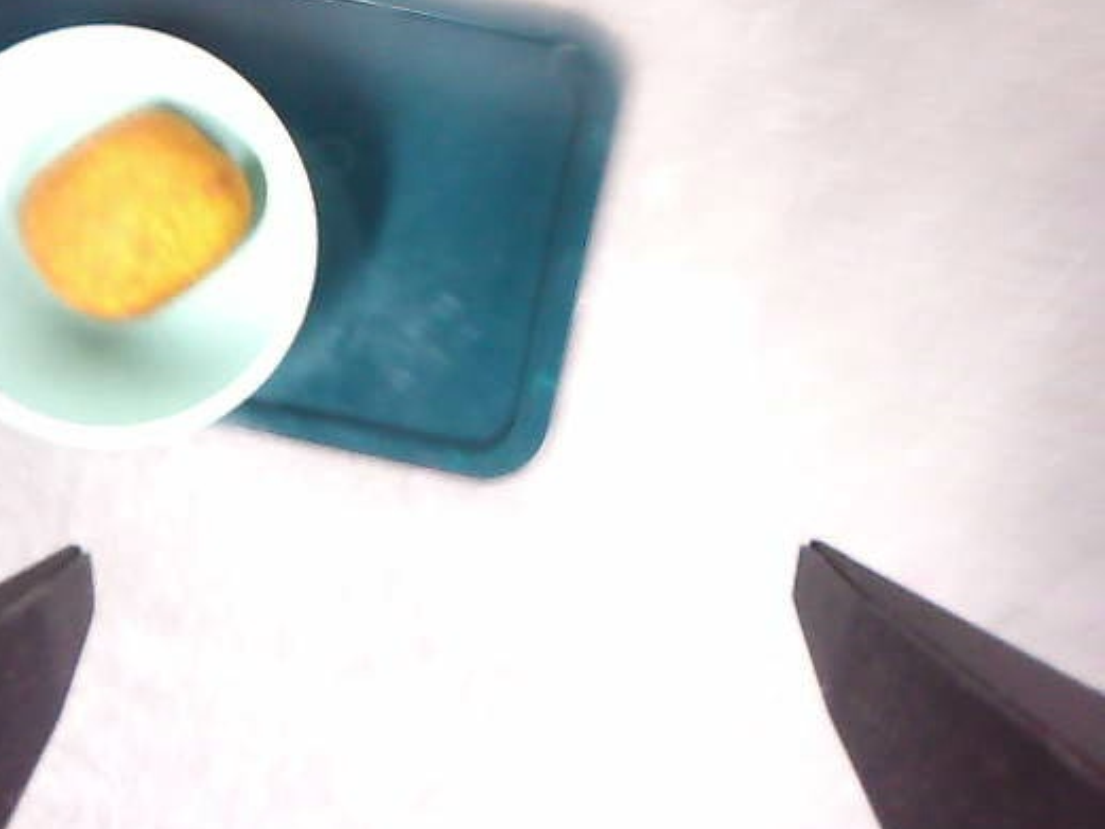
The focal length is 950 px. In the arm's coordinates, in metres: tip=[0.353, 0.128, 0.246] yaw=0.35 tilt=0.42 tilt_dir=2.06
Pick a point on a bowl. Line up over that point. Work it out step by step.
Bowl: at (79, 380)
Spot straight below the gripper: (480, 457)
Error right in the picture ~ -0.127 m
Error up in the picture ~ 0.026 m
Picture right, in the arm's axes = (cos(yaw), sin(yaw)) = (cos(0.35), sin(0.35)) = (0.939, 0.343)
Picture up, in the arm's axes = (-sin(yaw), cos(yaw)) = (-0.343, 0.939)
Move = error right * picture right + error up * picture up = -0.127 * (0.939, 0.343) + 0.026 * (-0.343, 0.939) = (-0.128, -0.019) m
Goal = tip + move = (0.353, 0.128) + (-0.128, -0.019) = (0.225, 0.109) m
Length of the move = sqrt((-0.128)**2 + (-0.019)**2) = 0.129 m
Lined up already (within 0.02 m)? 0.129 >= 0.02, so no
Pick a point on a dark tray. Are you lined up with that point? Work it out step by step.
Dark tray: at (448, 115)
Spot straight below the gripper: (480, 457)
Error right in the picture ~ -0.013 m
Error up in the picture ~ 0.120 m
Picture right, in the arm's axes = (cos(yaw), sin(yaw)) = (cos(0.35), sin(0.35)) = (0.939, 0.343)
Picture up, in the arm's axes = (-sin(yaw), cos(yaw)) = (-0.343, 0.939)
Move = error right * picture right + error up * picture up = -0.013 * (0.939, 0.343) + 0.120 * (-0.343, 0.939) = (-0.053, 0.108) m
Goal = tip + move = (0.353, 0.128) + (-0.053, 0.108) = (0.300, 0.236) m
Length of the move = sqrt((-0.053)**2 + 0.108**2) = 0.120 m
Lined up (within 0.02 m)? 0.120 >= 0.02, so no
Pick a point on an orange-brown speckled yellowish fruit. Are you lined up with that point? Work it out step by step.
Orange-brown speckled yellowish fruit: at (126, 219)
Spot straight below the gripper: (480, 457)
Error right in the picture ~ -0.109 m
Error up in the picture ~ 0.075 m
Picture right, in the arm's axes = (cos(yaw), sin(yaw)) = (cos(0.35), sin(0.35)) = (0.939, 0.343)
Picture up, in the arm's axes = (-sin(yaw), cos(yaw)) = (-0.343, 0.939)
Move = error right * picture right + error up * picture up = -0.109 * (0.939, 0.343) + 0.075 * (-0.343, 0.939) = (-0.128, 0.033) m
Goal = tip + move = (0.353, 0.128) + (-0.128, 0.033) = (0.225, 0.161) m
Length of the move = sqrt((-0.128)**2 + 0.033**2) = 0.132 m
Lined up (within 0.02 m)? 0.132 >= 0.02, so no
